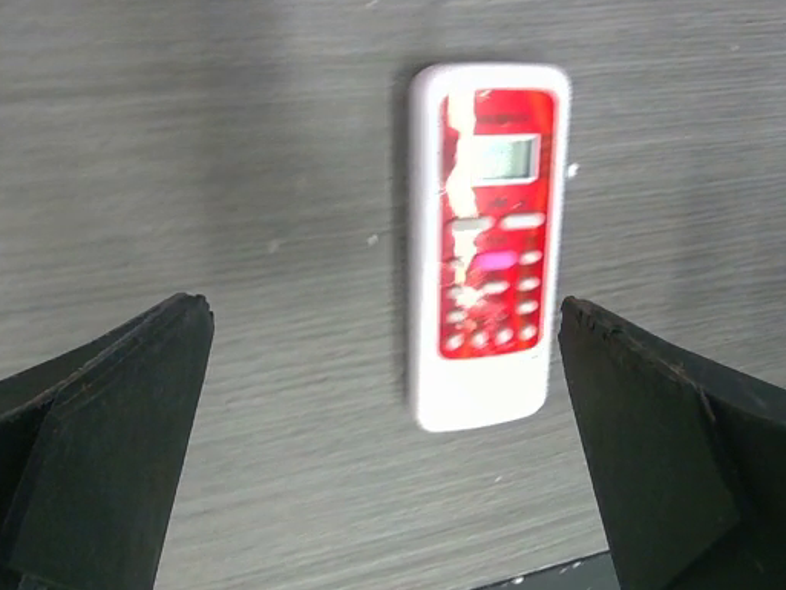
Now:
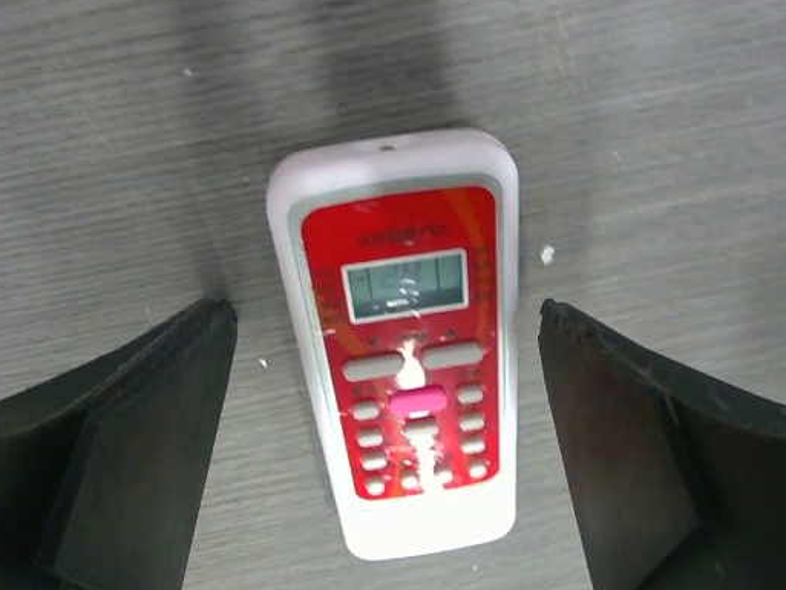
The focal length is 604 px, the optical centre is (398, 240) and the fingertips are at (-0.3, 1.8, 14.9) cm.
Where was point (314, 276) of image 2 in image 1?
[441, 144]
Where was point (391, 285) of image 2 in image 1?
[489, 158]
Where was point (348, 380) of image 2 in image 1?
[449, 235]
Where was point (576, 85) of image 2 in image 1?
[594, 50]
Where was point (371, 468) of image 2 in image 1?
[453, 322]
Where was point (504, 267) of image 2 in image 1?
[557, 159]
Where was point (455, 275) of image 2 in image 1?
[530, 155]
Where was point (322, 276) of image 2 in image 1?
[446, 145]
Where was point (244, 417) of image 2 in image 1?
[348, 291]
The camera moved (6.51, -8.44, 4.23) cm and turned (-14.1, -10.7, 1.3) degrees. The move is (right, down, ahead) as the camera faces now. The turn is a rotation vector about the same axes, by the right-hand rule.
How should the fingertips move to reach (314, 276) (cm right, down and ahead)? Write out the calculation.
Same point in image 1: (441, 144)
Lens distortion: small
With the camera's turn undone = (441, 144) rotated by (14.1, 10.7, -1.3) degrees = (561, -27)
Parallax in y = -27 − 276 = -303 px
Pixels from centre = -27 − 240 = -267 px
Depth = (focal length × move down − pixels from centre × move ahead) / parallax = (604 × (-8.44) − (-267) × 4.23) / (-303) = (-5097.76 − (-1129.41)) / (-303) = -3968.35 / (-303) = 13.1 cm
Right of the camera = (x − centre x) × depth / focal length = (314 − 398) × 13.1 / 604 = -1.8 cm
Down from the camera = (y − centre y) × depth / focal length = (276 − 240) × 13.1 / 604 = 0.8 cm
Offset = (right, down, depth) − fingertips = (-1.8, 0.8, 13.1) − (-0.3, 1.8, 14.9) = (-1.5, -1.0, -1.8) cm
If I closed now, would that point be between the fingertips? no
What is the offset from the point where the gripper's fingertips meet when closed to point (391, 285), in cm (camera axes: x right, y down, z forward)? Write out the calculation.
Same point in image 1: (489, 158)
Lens distortion: small
With the camera's turn undone = (489, 158) rotated by (14.1, 10.7, -1.3) degrees = (617, -15)
Parallax in y = -15 − 285 = -300 px
Pixels from centre = -15 − 240 = -255 px
Depth = (focal length × move down − pixels from centre × move ahead) / parallax = (604 × (-8.44) − (-255) × 4.23) / (-300) = (-5097.76 − (-1078.65)) / (-300) = -4019.11 / (-300) = 13.4 cm
Right of the camera = (x − centre x) × depth / focal length = (391 − 398) × 13.4 / 604 = -0.2 cm
Down from the camera = (y − centre y) × depth / focal length = (285 − 240) × 13.4 / 604 = 1.0 cm
Offset = (right, down, depth) − fingertips = (-0.2, 1.0, 13.4) − (-0.3, 1.8, 14.9) = (0.1, -0.8, -1.5) cm
If I closed now, would that point be between the fingertips? maybe
